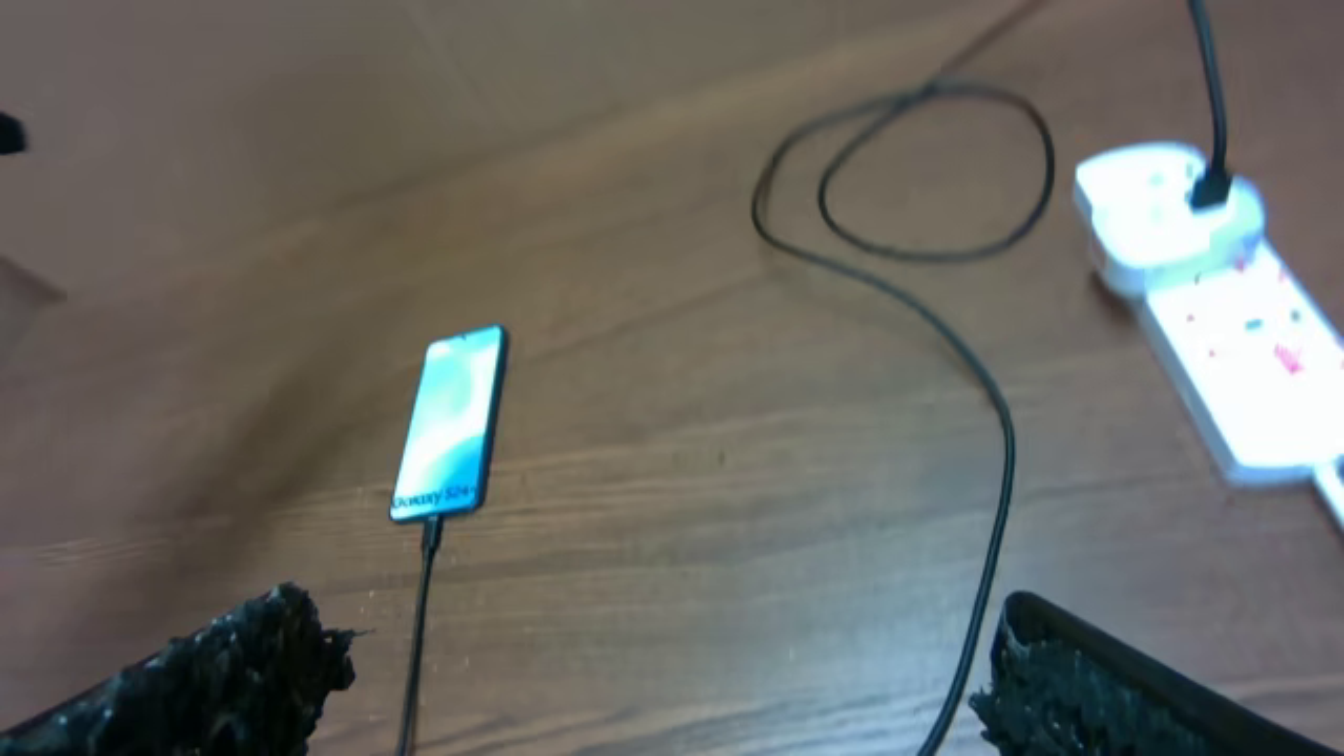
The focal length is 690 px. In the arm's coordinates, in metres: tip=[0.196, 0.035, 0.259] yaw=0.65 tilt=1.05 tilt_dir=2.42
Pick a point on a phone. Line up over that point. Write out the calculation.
Phone: at (452, 421)
Spot straight below the gripper: below the picture
Gap right in the picture ≈ -0.268 m
Gap up in the picture ≈ 0.230 m
Picture right, in the arm's axes = (cos(yaw), sin(yaw)) = (cos(0.65), sin(0.65)) = (0.796, 0.605)
Picture up, in the arm's axes = (-sin(yaw), cos(yaw)) = (-0.605, 0.796)
Move = gap right · picture right + gap up · picture up = -0.268 · (0.796, 0.605) + 0.230 · (-0.605, 0.796) = (-0.352, 0.021) m
New position = tip + move = (0.196, 0.035) + (-0.352, 0.021) = (-0.156, 0.056) m
Length of the move = √((-0.352)² + 0.021²) = 0.353 m
Already lined up (within 0.02 m)? 0.353 ≥ 0.02, so no
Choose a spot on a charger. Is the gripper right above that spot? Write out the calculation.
Charger: at (1009, 463)
Spot straight below the gripper: below the picture
Gap right in the picture ≈ 0.094 m
Gap up in the picture ≈ 0.136 m
Picture right, in the arm's axes = (cos(yaw), sin(yaw)) = (cos(0.65), sin(0.65)) = (0.796, 0.605)
Picture up, in the arm's axes = (-sin(yaw), cos(yaw)) = (-0.605, 0.796)
Move = gap right · picture right + gap up · picture up = 0.094 · (0.796, 0.605) + 0.136 · (-0.605, 0.796) = (-0.007, 0.165) m
New position = tip + move = (0.196, 0.035) + (-0.007, 0.165) = (0.189, 0.200) m
Length of the move = √((-0.007)² + 0.165²) = 0.165 m
Lined up (within 0.02 m)? 0.165 ≥ 0.02, so no
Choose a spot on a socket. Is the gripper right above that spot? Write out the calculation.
Socket: at (1240, 316)
Spot straight below the gripper: below the picture
Gap right in the picture ≈ 0.209 m
Gap up in the picture ≈ 0.184 m
Picture right, in the arm's axes = (cos(yaw), sin(yaw)) = (cos(0.65), sin(0.65)) = (0.796, 0.605)
Picture up, in the arm's axes = (-sin(yaw), cos(yaw)) = (-0.605, 0.796)
Move = gap right · picture right + gap up · picture up = 0.209 · (0.796, 0.605) + 0.184 · (-0.605, 0.796) = (0.055, 0.273) m
New position = tip + move = (0.196, 0.035) + (0.055, 0.273) = (0.251, 0.308) m
Length of the move = √(0.055² + 0.273²) = 0.278 m
Lined up (within 0.02 m)? 0.278 ≥ 0.02, so no
